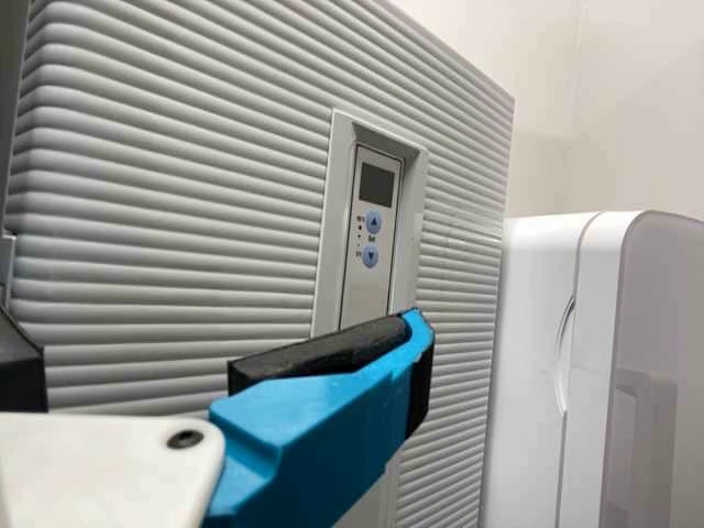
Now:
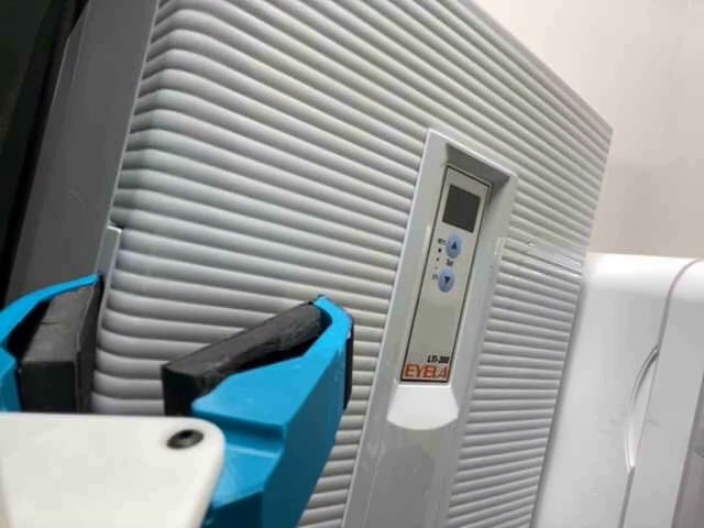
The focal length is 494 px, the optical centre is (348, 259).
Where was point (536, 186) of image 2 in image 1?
[447, 158]
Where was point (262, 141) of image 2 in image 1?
[160, 132]
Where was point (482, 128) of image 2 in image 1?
[387, 105]
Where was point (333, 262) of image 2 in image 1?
[252, 248]
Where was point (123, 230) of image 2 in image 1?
[18, 237]
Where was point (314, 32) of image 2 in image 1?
[202, 20]
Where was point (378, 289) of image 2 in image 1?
[302, 271]
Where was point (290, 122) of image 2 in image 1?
[189, 111]
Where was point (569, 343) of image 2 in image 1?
[497, 305]
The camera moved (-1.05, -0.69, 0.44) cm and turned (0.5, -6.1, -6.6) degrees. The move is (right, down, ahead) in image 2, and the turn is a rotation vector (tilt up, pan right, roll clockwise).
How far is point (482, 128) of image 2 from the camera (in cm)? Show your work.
Same point in image 1: (387, 105)
Lens distortion: small
With the camera's turn undone = (387, 105) rotated by (-0.5, 6.1, 6.6) degrees = (458, 116)
Shift in x = 458 - 482 = -24 px
Pixels from centre = 458 - 348 = 110 px
Depth = (focal length * move right - pixels from centre * move ahead) / shift = (494 * (-1.05) - 110 * 0.44) / (-24) = (-518.7 - 48.4) / (-24) = -567.1 / (-24) = 23.6 cm
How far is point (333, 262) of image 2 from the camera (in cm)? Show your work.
Same point in image 1: (252, 248)
Lens distortion: small
With the camera's turn undone = (252, 248) rotated by (-0.5, 6.1, 6.6) degrees = (307, 245)
Shift in x = 307 - 333 = -26 px
Pixels from centre = 307 - 348 = -41 px
Depth = (focal length * move right - pixels from centre * move ahead) / shift = (494 * (-1.05) - (-41) * 0.44) / (-26) = (-518.7 - (-18.04)) / (-26) = -500.66 / (-26) = 19.3 cm
